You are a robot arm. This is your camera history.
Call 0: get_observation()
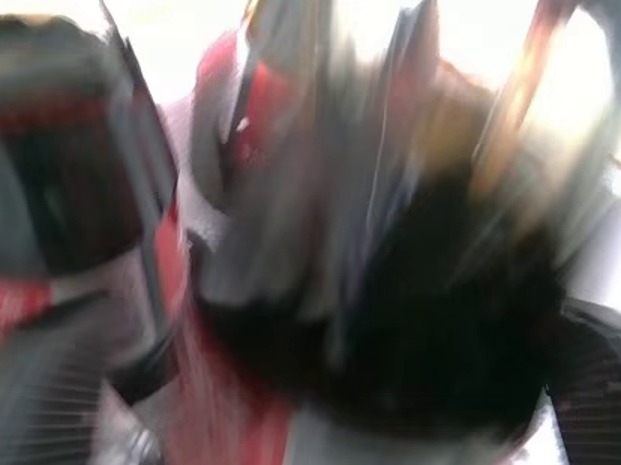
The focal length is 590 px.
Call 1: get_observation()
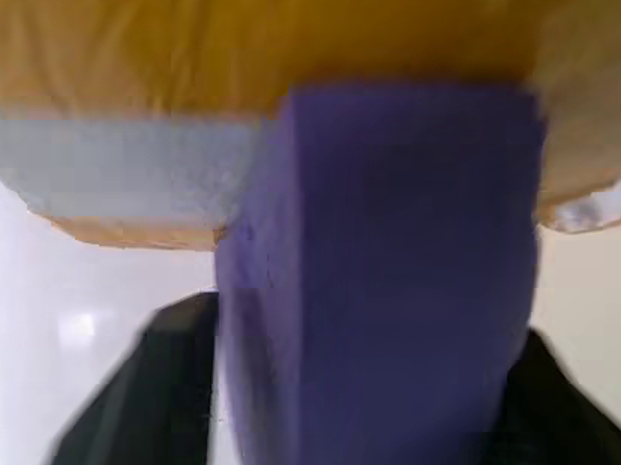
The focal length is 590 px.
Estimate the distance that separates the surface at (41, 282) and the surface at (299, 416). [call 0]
My estimate is 4.6 centimetres.
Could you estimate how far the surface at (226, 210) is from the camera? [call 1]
Close to 8.4 centimetres.
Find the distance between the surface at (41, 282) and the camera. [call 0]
Roughly 9.1 centimetres.
